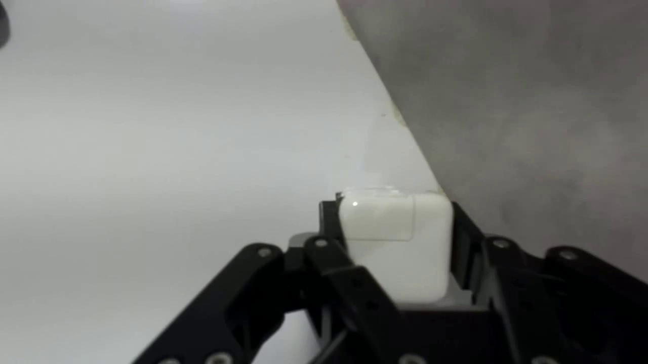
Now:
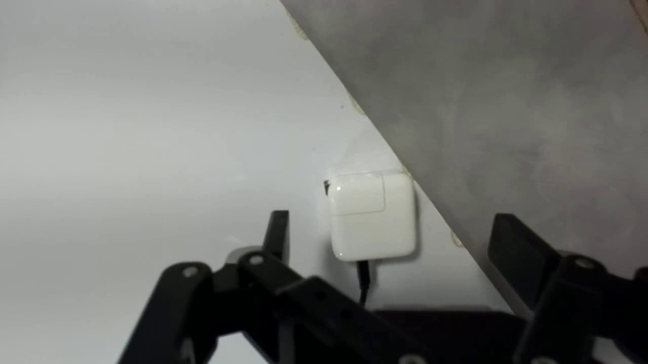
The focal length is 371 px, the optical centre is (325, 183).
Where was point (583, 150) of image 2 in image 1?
[622, 189]
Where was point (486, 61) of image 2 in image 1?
[533, 86]
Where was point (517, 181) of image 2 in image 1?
[552, 214]
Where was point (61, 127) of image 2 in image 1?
[79, 100]
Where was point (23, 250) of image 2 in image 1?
[14, 230]
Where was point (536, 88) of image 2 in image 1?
[581, 120]
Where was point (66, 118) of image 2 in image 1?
[86, 90]
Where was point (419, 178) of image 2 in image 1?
[454, 200]
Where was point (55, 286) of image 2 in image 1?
[45, 274]
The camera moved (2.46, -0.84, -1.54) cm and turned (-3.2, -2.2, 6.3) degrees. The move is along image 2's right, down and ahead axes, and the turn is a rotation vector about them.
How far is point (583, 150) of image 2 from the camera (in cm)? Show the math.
Same point in image 1: (622, 189)
Lens distortion: small
Without the rotation = (622, 189) rotated by (3.2, 2.2, -6.3) degrees = (645, 134)
Parallax in x = 645 - 583 = 62 px
Pixels from centre = 645 - 325 = 320 px
Depth = (focal length · move right - pixels from centre · move ahead) / parallax = (371 · 2.46 - 320 · (-1.54)) / 62 = (912.66 - (-492.8)) / 62 = 1405.46 / 62 = 22.7 cm
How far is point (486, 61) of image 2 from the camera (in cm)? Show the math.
Same point in image 1: (533, 86)
Lens distortion: small
Without the rotation = (533, 86) rotated by (3.2, 2.2, -6.3) degrees = (543, 37)
Parallax in x = 543 - 486 = 57 px
Pixels from centre = 543 - 325 = 218 px
Depth = (focal length · move right - pixels from centre · move ahead) / parallax = (371 · 2.46 - 218 · (-1.54)) / 57 = (912.66 - (-335.72)) / 57 = 1248.38 / 57 = 21.9 cm
